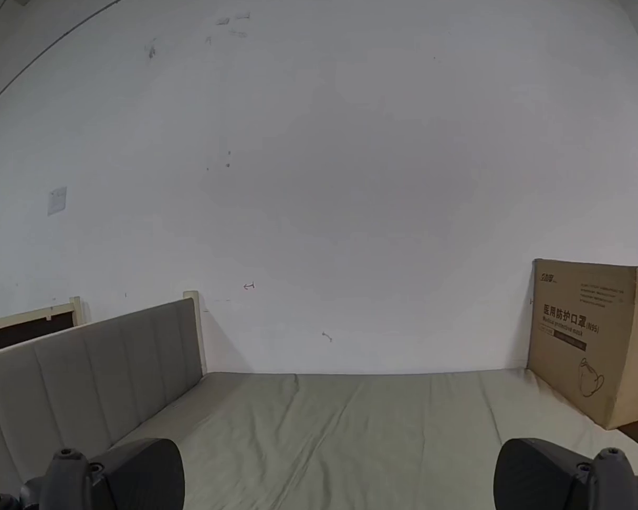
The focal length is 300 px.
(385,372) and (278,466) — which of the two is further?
(385,372)

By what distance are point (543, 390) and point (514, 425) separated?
320 millimetres

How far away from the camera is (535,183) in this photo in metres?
1.101

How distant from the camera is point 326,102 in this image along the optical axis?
123.0 centimetres

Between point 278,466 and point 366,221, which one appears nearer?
point 278,466

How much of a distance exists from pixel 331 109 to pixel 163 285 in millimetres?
1107

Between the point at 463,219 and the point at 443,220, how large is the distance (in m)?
0.089

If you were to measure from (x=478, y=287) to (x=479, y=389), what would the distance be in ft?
1.397

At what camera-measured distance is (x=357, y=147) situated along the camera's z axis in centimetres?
121.1

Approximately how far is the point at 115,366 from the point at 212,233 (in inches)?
28.19

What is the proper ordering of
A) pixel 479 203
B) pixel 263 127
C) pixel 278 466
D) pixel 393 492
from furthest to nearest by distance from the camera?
pixel 263 127 > pixel 479 203 > pixel 278 466 > pixel 393 492

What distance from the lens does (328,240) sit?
1220mm

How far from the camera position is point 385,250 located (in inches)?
46.85

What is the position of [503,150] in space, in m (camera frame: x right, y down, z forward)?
(0.800, -0.499, 1.125)

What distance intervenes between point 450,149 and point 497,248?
0.464 m

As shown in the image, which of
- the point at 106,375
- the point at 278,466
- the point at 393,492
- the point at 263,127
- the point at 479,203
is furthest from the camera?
the point at 263,127

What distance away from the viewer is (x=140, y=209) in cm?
133.9

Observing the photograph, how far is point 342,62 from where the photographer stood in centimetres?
122.4

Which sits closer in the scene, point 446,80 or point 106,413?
point 106,413

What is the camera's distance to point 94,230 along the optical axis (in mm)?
1381

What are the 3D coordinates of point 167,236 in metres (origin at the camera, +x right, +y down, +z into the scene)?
(-0.715, -0.106, 1.316)

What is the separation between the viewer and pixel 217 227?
1283 millimetres

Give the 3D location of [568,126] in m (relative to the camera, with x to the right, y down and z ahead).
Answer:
(1.203, -0.708, 1.064)
